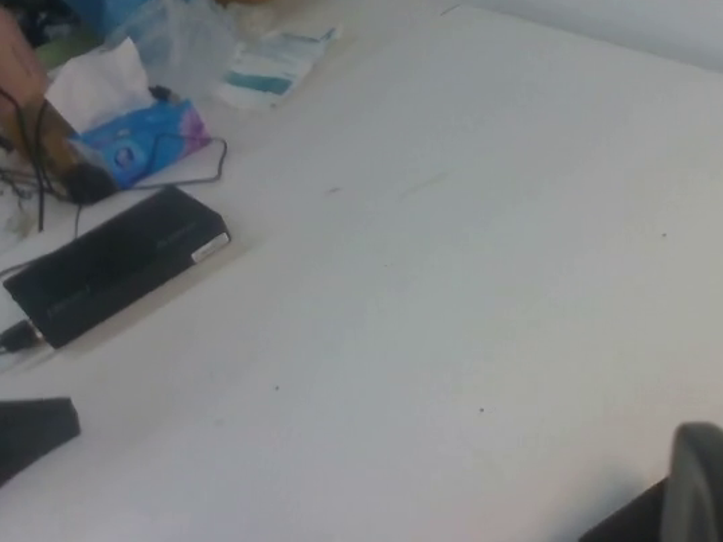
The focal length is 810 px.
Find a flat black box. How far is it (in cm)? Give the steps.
Pixel: (118, 262)
Edge pixels: (27, 316), (205, 206)
Size in pixels = sqrt((205 - 27)^2 + (316 - 206)^2) = 209 px
Physical size: about 18.7 cm
Depth = focal length * physical size / size in pixels = 810 * 18.7 / 209 = 72.5 cm
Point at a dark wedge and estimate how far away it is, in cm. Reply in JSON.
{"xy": [34, 432], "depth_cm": 47.6}
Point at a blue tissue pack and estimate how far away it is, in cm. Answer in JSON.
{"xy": [136, 137], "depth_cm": 91.2}
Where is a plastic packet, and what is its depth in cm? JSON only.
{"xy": [270, 65], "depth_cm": 108.7}
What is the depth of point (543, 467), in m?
0.509
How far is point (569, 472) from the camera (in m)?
0.503
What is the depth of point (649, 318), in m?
0.576
